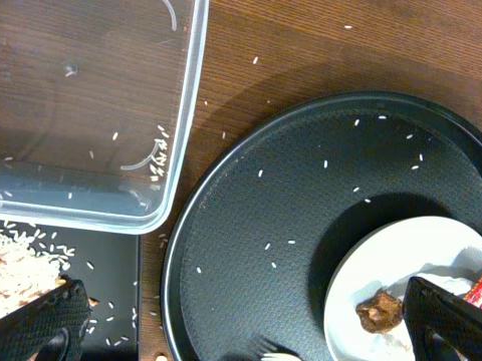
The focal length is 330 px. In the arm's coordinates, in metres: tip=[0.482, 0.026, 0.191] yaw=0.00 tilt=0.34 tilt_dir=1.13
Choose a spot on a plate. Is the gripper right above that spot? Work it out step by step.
Plate: at (425, 245)
Where the gripper would land: (214, 188)
Offset right in the picture ≈ 0.210 m
Offset up in the picture ≈ -0.062 m
Picture right, in the arm's axes = (cos(yaw), sin(yaw)) = (cos(0.00), sin(0.00)) = (1.000, 0.000)
Picture up, in the arm's axes = (-sin(yaw), cos(yaw)) = (0.000, 1.000)
Move = offset right × picture right + offset up × picture up = 0.210 × (1.000, 0.000) + (-0.062) × (0.000, 1.000) = (0.210, -0.062) m
Goal = tip + move = (0.482, 0.026) + (0.210, -0.062) = (0.692, -0.036) m
Length of the move = √(0.210² + (-0.062)²) = 0.219 m
Lined up (within 0.02 m)? 0.219 ≥ 0.02, so no
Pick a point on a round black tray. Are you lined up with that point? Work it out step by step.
Round black tray: at (318, 179)
Where the gripper would land: (214, 188)
Offset right in the picture ≈ 0.095 m
Offset up in the picture ≈ 0.006 m
Picture right, in the arm's axes = (cos(yaw), sin(yaw)) = (cos(0.00), sin(0.00)) = (1.000, 0.000)
Picture up, in the arm's axes = (-sin(yaw), cos(yaw)) = (0.000, 1.000)
Move = offset right × picture right + offset up × picture up = 0.095 × (1.000, 0.000) + 0.006 × (0.000, 1.000) = (0.095, 0.006) m
Goal = tip + move = (0.482, 0.026) + (0.095, 0.006) = (0.577, 0.032) m
Length of the move = √(0.095² + 0.006²) = 0.095 m
Lined up (within 0.02 m)? 0.095 ≥ 0.02, so no
